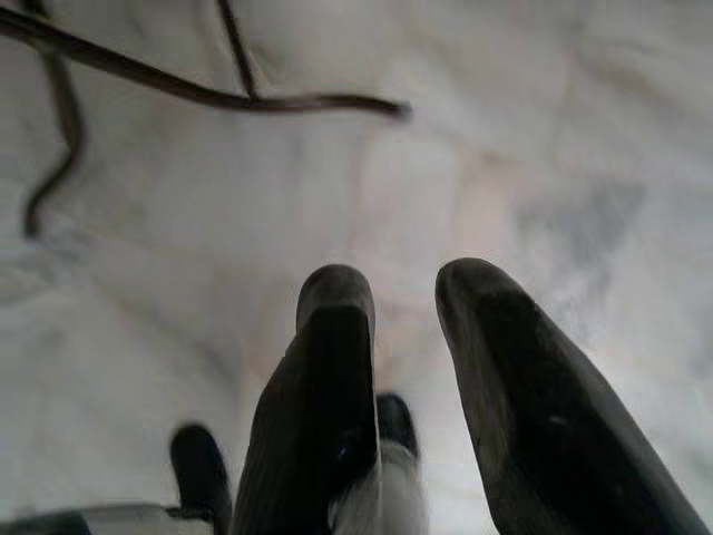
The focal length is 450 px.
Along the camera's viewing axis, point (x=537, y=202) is 65.1 cm out.
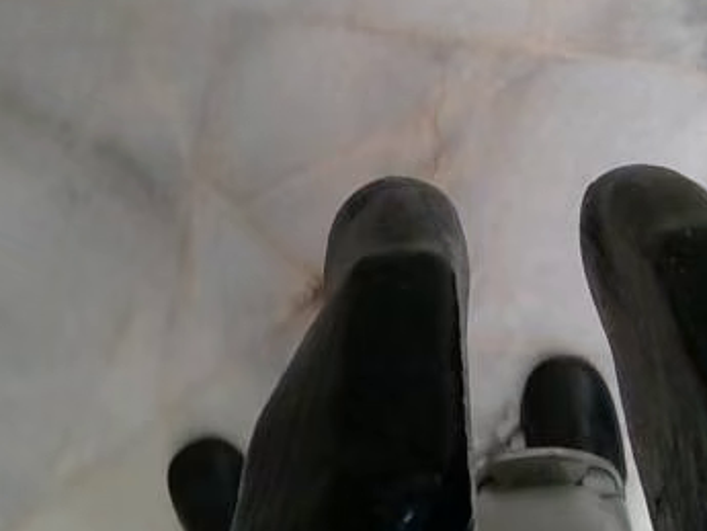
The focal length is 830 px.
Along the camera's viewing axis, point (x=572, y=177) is 63.3 cm out.
